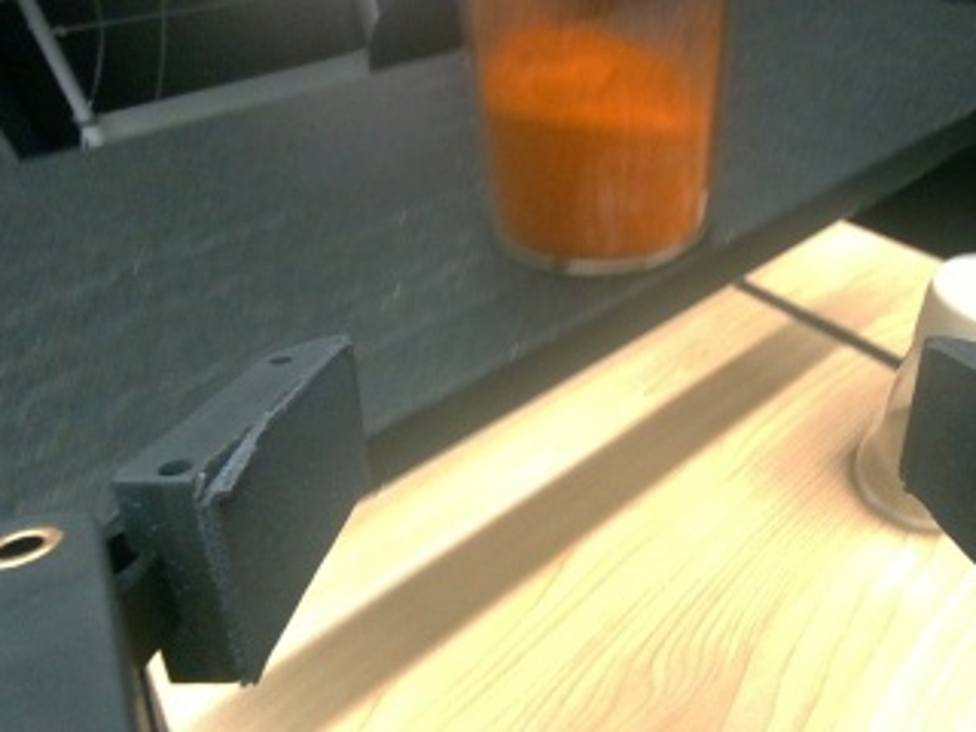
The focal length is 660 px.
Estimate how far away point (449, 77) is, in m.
0.269
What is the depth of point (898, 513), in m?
0.323
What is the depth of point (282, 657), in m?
0.279
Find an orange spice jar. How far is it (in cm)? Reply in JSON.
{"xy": [599, 68], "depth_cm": 12.1}
